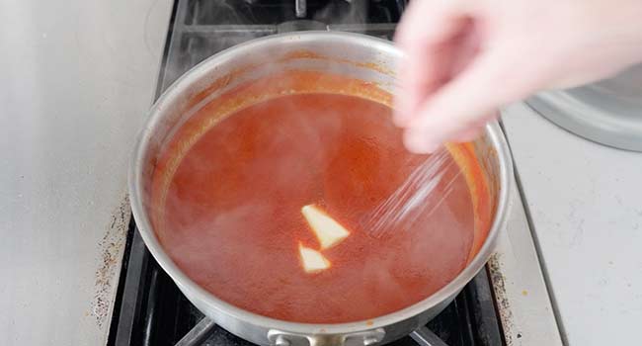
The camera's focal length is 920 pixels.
- the butter pat near column 324, row 226 distance to camera: 67.9 centimeters
- depth of the point at column 530, row 237: 68.7 centimeters
- the point at column 552, row 53 distance to camera: 47.8 centimeters
- distance camera to the point at column 530, row 186: 71.8 centimeters
- the point at column 303, row 295 distance to camera: 63.8 centimeters
